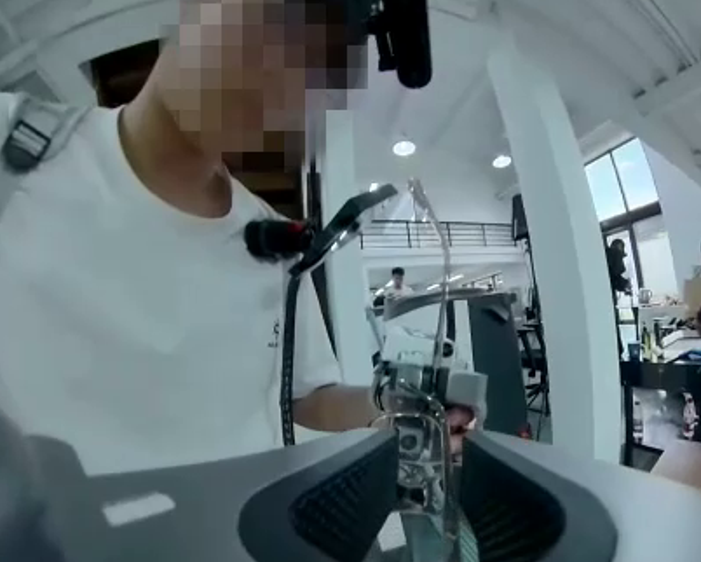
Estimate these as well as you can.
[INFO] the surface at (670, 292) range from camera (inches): 105.3
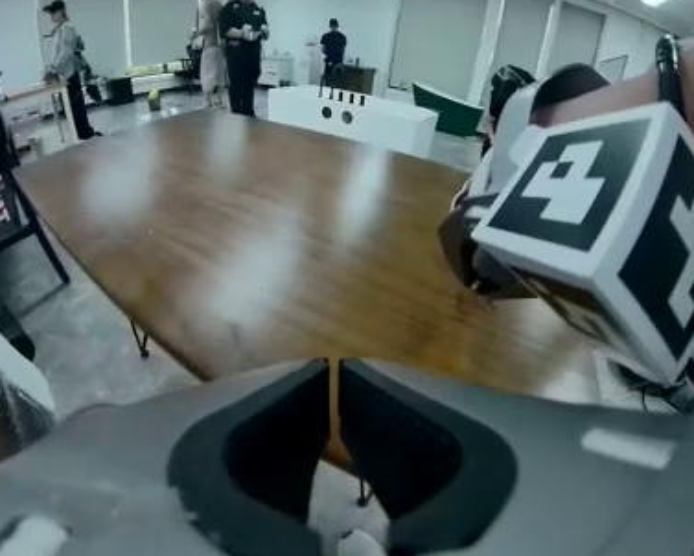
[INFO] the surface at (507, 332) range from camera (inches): 10.3
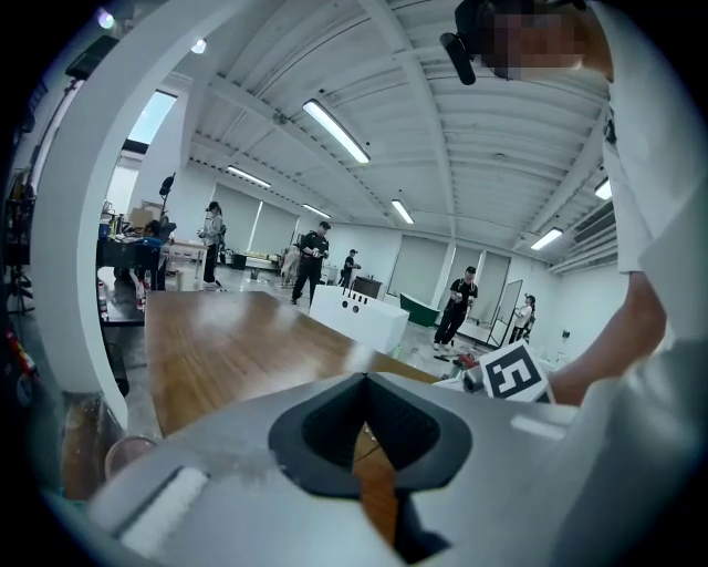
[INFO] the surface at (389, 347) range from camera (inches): 88.3
